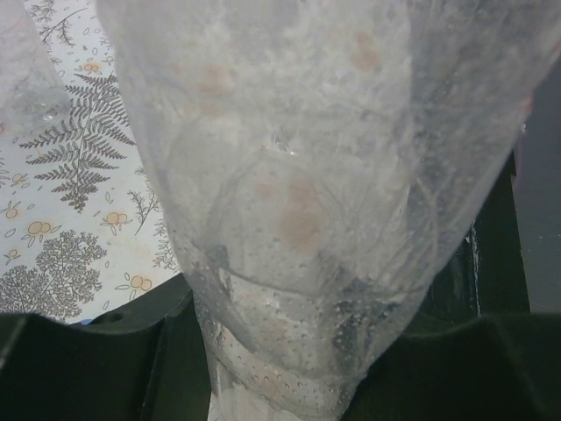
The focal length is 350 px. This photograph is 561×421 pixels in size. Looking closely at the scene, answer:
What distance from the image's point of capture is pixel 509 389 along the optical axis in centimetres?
3.3

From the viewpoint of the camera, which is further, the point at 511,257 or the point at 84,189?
the point at 511,257

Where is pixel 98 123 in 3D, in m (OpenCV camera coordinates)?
(-0.170, -0.088, 0.330)

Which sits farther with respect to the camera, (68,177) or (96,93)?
(96,93)

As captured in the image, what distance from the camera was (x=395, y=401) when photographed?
62 millimetres

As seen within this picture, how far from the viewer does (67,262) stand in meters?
0.27

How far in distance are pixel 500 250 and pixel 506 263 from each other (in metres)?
0.01

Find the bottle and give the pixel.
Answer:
(298, 175)

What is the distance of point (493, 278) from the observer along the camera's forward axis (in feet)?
1.10

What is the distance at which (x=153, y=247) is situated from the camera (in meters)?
0.29

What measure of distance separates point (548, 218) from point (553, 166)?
8.2cm

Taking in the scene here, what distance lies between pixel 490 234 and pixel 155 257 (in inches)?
13.08

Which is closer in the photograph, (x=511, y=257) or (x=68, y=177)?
(x=68, y=177)

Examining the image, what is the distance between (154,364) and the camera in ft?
0.22

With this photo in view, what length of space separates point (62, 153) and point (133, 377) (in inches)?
12.41

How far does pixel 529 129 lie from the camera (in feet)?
1.43

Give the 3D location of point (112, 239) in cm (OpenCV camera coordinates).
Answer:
(-13.5, 2.1, 28.6)

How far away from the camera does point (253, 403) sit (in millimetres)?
62
